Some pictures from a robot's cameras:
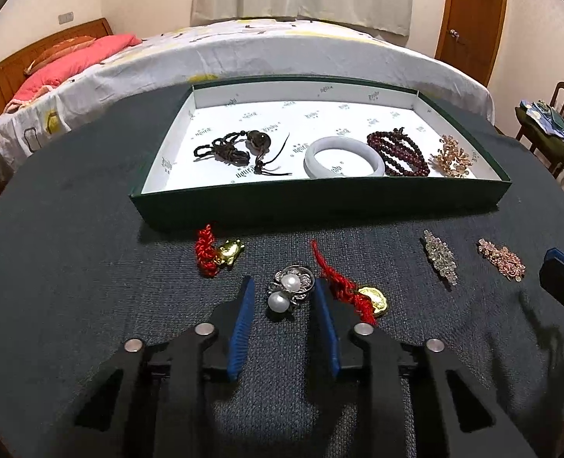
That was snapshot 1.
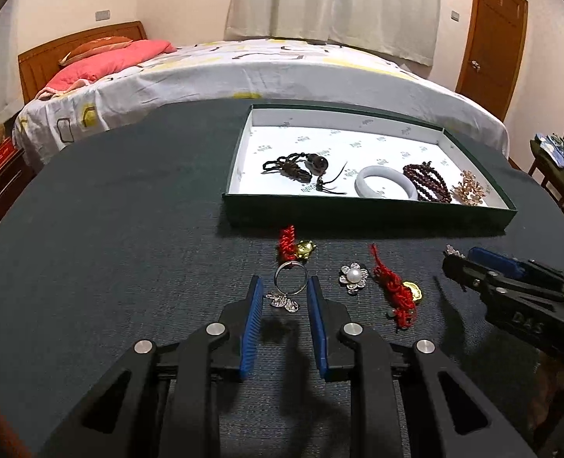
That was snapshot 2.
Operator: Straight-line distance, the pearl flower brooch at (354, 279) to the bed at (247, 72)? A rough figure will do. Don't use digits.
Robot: fifty-five centimetres
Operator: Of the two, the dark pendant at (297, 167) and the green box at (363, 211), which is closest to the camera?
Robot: the green box
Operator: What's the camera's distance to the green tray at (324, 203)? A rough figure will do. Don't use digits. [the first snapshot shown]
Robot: fifteen centimetres
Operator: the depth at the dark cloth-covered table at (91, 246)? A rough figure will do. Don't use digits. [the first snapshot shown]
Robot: fourteen centimetres
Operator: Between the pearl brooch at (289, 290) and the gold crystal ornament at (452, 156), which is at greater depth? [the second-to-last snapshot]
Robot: the gold crystal ornament
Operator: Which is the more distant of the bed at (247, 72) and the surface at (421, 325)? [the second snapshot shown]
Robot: the bed at (247, 72)
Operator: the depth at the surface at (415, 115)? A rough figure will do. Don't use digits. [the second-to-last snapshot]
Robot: twenty-nine centimetres
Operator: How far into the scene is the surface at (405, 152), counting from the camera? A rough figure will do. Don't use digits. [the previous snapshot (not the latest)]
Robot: twenty-one centimetres
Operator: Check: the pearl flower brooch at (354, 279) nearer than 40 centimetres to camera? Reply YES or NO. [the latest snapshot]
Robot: YES
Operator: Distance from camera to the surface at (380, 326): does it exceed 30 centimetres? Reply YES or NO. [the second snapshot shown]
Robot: NO
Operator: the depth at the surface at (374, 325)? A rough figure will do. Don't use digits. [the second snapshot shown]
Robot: fourteen centimetres
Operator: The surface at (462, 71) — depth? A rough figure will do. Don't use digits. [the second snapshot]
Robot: one hundred thirty-four centimetres
